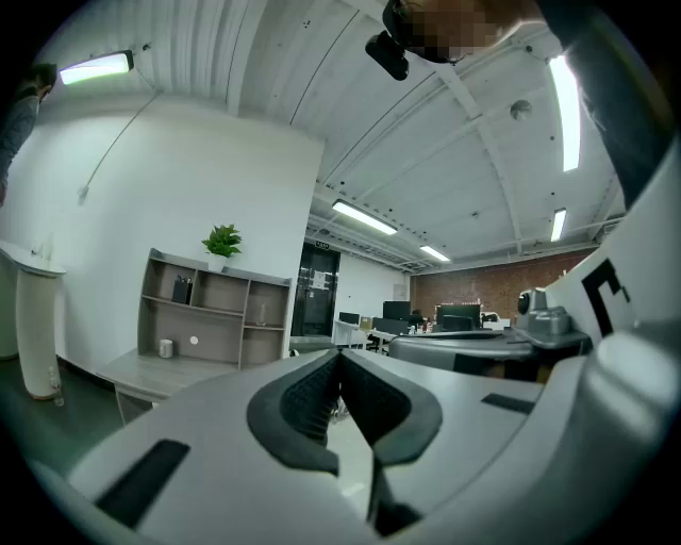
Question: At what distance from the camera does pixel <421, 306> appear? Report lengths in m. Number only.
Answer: 5.14

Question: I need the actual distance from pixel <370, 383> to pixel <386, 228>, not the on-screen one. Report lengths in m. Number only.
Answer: 2.58

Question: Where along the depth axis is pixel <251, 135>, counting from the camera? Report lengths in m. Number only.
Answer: 1.02

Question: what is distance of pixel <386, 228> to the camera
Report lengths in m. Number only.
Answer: 2.44

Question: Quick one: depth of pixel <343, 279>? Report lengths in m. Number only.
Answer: 4.42

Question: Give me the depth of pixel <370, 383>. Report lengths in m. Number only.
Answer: 0.07

